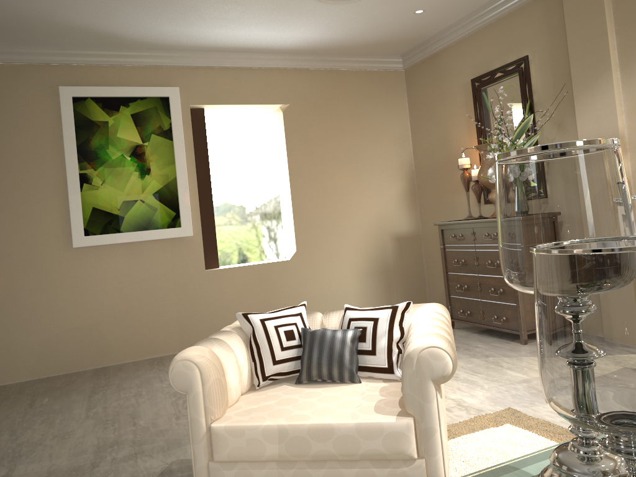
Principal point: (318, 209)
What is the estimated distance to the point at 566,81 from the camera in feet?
11.6

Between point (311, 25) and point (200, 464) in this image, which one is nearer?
point (200, 464)

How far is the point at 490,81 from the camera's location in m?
4.14

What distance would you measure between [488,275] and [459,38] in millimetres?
1952

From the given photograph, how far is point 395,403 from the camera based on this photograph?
5.23 ft

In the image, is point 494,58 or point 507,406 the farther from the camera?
point 494,58

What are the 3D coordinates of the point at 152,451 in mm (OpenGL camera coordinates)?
(-700, -1027, -2326)

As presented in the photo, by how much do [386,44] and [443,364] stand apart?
381 cm

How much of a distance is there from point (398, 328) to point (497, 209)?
84 centimetres

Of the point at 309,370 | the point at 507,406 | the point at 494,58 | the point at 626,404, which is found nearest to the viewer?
the point at 626,404

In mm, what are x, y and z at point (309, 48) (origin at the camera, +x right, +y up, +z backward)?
(-71, 1361, -4672)

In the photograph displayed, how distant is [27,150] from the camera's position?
3944 millimetres

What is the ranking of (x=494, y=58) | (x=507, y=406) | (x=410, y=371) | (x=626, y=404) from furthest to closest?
(x=494, y=58), (x=507, y=406), (x=410, y=371), (x=626, y=404)

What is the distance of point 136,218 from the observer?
4.17m

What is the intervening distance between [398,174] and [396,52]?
3.69 ft

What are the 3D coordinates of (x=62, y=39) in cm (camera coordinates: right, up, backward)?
(-181, 120, -390)

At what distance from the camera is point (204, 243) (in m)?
4.51

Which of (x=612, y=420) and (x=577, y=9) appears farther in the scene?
(x=577, y=9)

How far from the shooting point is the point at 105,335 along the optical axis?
407 centimetres

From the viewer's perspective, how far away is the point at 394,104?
5.18 m

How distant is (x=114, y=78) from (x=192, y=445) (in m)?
3.32

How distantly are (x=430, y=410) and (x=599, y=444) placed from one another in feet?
2.10

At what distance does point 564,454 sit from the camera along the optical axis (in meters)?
1.10
